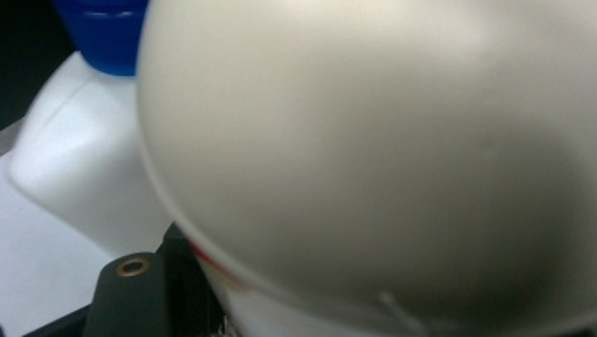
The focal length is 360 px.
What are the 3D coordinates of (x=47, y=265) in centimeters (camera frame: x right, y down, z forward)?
(-20.0, 7.7, 28.5)

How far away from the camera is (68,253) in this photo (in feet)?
0.954

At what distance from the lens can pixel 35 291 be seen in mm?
272

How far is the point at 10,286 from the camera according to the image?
0.275 metres

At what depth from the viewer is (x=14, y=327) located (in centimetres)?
25.6

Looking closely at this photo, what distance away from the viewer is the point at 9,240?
29.9 cm

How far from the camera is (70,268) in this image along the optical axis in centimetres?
28.3

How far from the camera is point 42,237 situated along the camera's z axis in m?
0.301

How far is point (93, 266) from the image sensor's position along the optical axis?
28.4 centimetres

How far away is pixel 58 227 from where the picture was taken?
1.005 feet

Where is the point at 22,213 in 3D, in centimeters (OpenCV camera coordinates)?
(-24.1, 4.0, 31.4)
